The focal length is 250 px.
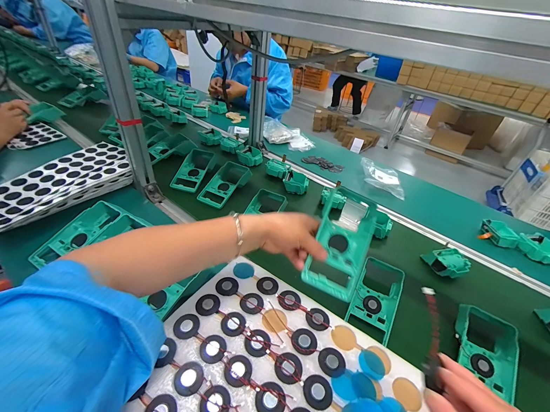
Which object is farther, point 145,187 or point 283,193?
point 283,193

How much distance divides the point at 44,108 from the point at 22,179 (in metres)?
0.69

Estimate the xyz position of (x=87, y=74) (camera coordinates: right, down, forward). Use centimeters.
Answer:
(-133.0, -93.4, 179.0)

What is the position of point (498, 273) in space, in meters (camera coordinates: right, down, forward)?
(0.528, 0.159, 0.595)

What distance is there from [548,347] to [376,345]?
0.47 m

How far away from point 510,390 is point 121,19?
0.97 meters

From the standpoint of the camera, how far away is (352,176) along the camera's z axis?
0.95 m

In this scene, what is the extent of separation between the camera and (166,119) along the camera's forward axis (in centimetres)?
123.1

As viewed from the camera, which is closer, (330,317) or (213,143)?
(330,317)

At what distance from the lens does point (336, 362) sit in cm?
32.2

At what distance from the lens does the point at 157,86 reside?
153.0 cm

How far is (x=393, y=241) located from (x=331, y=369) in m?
0.46

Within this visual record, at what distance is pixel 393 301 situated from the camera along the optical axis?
512mm

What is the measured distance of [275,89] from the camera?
1359mm

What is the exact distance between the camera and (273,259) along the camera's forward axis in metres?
0.62

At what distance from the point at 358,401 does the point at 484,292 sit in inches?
19.65

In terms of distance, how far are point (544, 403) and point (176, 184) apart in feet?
3.16

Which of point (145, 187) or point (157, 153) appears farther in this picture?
point (157, 153)

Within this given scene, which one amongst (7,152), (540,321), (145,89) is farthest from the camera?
(145,89)

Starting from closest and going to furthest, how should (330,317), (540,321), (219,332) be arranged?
(219,332), (330,317), (540,321)

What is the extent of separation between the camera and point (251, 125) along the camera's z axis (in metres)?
0.97

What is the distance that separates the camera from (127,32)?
522mm

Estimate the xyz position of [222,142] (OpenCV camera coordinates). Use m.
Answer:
(-0.207, -0.253, 0.996)
